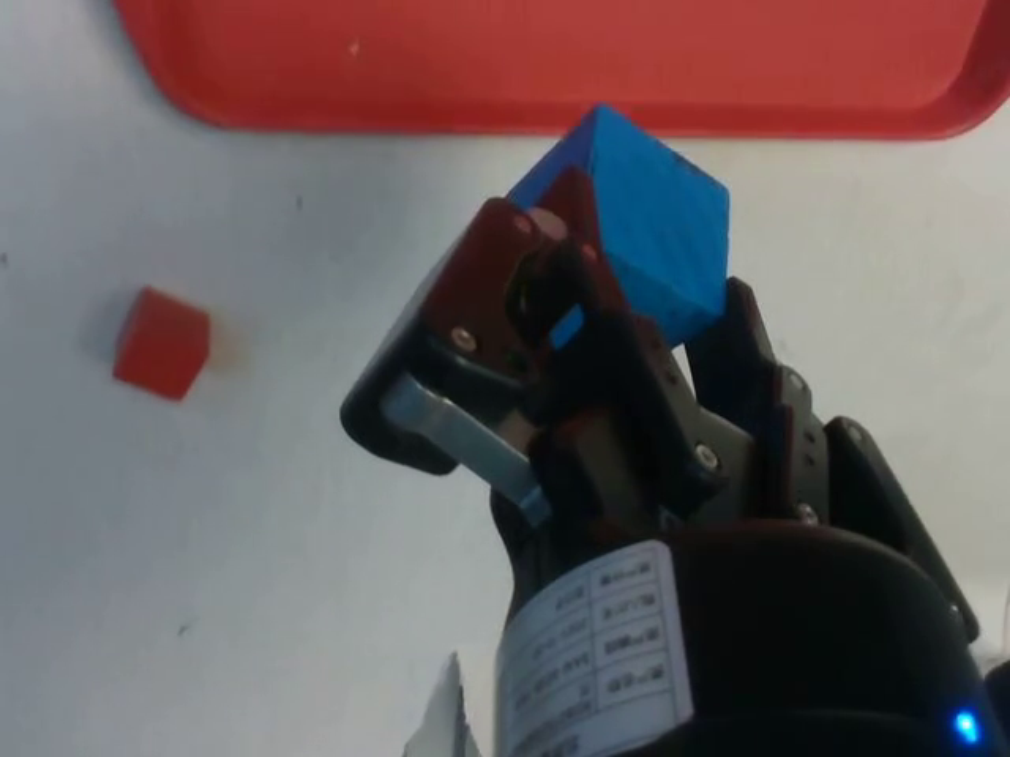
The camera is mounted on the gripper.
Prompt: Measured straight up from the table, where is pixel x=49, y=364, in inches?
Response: 0.0in

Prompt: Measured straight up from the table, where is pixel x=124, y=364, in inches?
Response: 1.1in

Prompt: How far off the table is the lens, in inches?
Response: 14.5in

